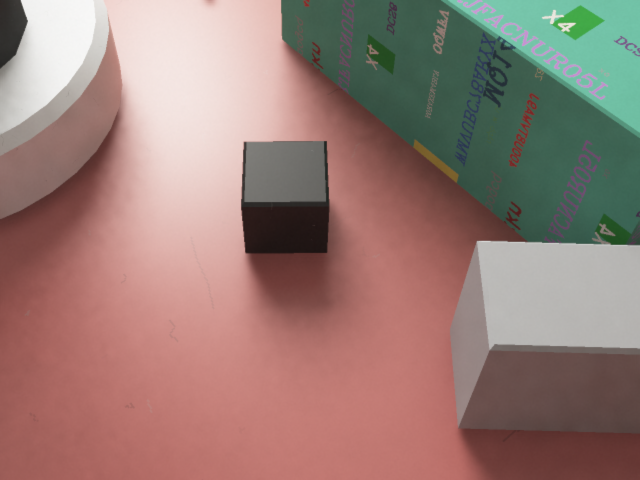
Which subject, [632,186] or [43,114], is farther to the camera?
[43,114]

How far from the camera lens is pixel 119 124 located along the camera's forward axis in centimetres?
30.6

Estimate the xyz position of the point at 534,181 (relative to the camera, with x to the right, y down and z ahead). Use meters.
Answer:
(0.068, -0.019, 0.257)

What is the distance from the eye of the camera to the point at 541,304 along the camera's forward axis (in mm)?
203

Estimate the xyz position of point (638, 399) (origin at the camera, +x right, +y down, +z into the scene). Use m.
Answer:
(0.086, 0.043, 0.217)

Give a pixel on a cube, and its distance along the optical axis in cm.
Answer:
(285, 197), 25.1 cm

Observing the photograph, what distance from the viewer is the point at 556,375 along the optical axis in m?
0.21

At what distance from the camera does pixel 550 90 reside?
230 millimetres

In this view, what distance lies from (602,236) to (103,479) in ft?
0.54

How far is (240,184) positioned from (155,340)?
68 mm

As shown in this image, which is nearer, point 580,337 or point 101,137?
point 580,337

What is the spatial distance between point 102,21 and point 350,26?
0.09 meters

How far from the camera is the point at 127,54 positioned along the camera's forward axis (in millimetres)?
329

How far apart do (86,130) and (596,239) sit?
17.4 centimetres

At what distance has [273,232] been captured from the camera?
10.29 inches

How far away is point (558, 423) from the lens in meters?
0.23

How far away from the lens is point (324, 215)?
25.5 centimetres

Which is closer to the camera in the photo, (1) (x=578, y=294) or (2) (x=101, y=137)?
(1) (x=578, y=294)
